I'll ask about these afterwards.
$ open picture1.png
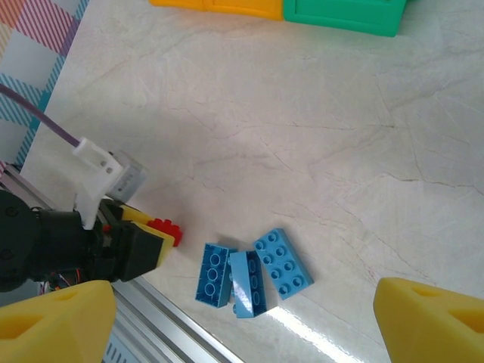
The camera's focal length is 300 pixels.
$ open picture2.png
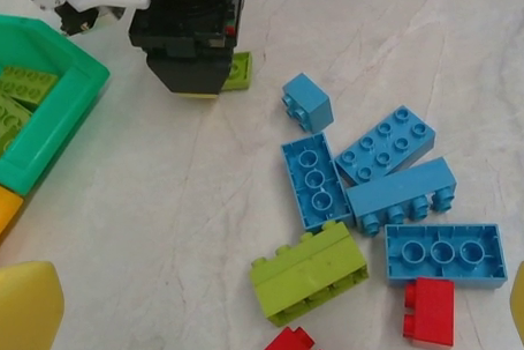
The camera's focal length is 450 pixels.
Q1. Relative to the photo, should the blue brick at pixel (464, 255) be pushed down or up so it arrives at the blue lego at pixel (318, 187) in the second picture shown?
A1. up

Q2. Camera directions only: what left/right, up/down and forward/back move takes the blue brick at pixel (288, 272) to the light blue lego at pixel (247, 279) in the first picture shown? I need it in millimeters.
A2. 39 mm left, 9 mm down, 7 mm forward

